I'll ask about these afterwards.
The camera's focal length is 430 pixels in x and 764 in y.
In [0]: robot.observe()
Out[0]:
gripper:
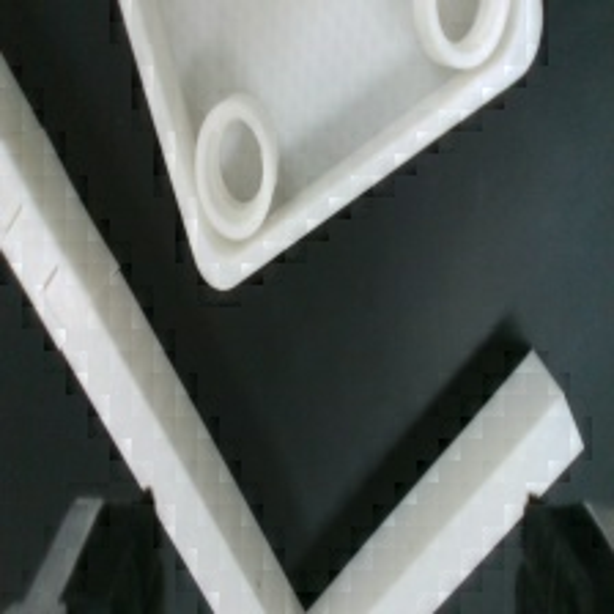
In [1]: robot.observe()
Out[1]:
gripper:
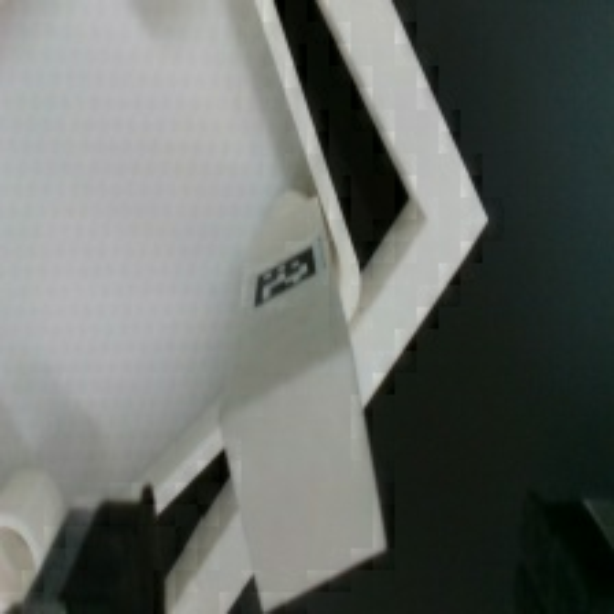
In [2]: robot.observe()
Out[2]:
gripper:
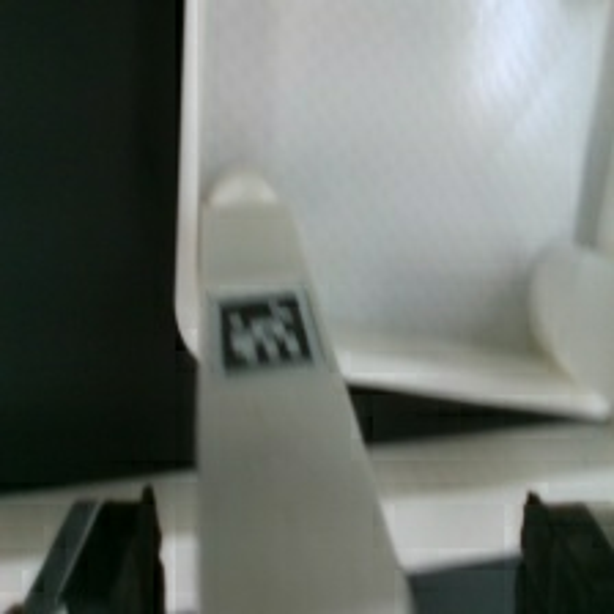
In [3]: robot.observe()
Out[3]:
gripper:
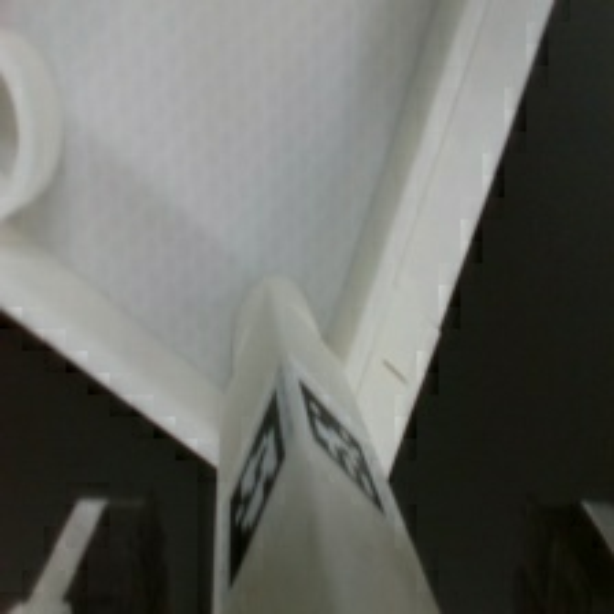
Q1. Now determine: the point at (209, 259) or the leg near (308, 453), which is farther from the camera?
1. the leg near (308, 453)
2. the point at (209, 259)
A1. 2

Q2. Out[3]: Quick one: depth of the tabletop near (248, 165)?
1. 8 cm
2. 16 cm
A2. 2

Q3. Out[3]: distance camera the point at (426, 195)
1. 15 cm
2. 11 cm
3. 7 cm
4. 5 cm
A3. 1

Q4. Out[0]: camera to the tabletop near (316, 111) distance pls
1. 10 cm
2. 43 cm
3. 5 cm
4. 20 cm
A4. 4

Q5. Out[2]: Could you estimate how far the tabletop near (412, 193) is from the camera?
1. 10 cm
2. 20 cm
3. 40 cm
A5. 2

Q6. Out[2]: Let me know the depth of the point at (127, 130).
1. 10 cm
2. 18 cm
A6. 2

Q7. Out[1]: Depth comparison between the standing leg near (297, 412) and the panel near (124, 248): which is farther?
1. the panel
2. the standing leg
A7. 1

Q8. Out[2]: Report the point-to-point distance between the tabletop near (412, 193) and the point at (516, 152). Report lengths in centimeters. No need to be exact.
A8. 5 cm

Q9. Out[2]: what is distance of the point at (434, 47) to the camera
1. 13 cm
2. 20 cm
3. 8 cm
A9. 2

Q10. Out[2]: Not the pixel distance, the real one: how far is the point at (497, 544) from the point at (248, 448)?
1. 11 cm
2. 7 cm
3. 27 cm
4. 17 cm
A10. 4

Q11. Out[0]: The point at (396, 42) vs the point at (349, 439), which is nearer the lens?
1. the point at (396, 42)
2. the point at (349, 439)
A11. 1

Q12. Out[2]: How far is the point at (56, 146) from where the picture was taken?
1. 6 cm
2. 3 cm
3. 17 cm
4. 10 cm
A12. 3

